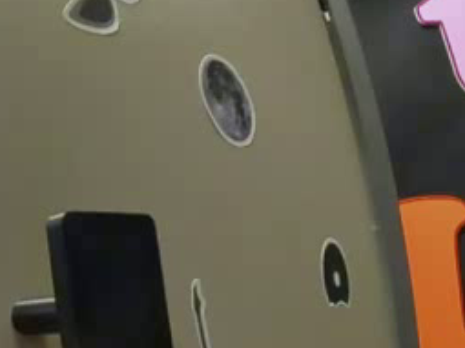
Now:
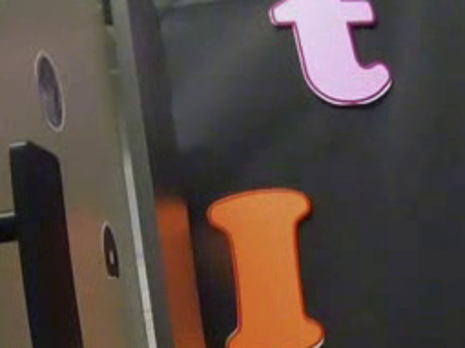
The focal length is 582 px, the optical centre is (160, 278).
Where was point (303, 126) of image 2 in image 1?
[459, 130]
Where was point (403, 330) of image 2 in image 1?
out of view
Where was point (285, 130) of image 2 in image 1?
[442, 134]
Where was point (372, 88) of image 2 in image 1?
out of view
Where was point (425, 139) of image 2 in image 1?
out of view
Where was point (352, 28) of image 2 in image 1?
out of view
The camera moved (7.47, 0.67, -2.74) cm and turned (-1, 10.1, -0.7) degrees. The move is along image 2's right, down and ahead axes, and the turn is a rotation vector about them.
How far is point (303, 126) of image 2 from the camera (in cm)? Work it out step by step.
Match in image 1: (459, 130)
Lens distortion: too large to triangulate
Depth by eye: about 73.1 cm
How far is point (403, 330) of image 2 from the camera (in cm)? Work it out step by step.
Match in image 1: out of view, so can't triangulate
Depth by eye: about 72.2 cm
